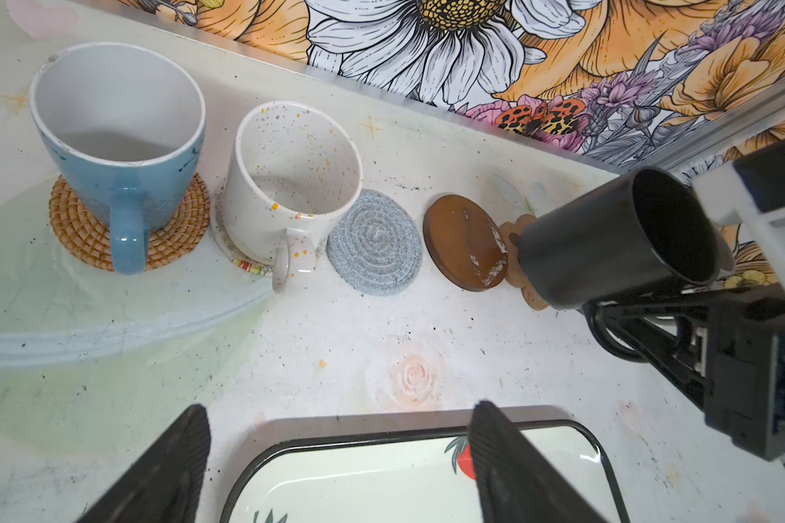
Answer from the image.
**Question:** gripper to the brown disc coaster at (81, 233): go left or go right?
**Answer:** left

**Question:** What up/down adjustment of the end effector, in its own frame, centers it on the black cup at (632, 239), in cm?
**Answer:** down: 2.5

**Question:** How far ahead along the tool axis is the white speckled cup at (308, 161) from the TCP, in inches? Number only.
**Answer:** 8.9

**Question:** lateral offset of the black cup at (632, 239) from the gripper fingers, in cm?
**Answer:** right: 19.5

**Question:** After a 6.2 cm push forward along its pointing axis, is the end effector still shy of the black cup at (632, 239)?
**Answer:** yes

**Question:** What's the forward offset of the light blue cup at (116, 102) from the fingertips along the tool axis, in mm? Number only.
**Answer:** 174

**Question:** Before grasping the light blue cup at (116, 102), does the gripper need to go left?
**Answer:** yes

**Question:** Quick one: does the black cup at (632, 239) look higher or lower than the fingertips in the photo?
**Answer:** higher

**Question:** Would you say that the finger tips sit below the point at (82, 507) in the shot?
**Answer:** no

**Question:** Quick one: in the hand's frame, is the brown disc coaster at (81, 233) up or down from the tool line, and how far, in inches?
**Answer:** down: 1.2

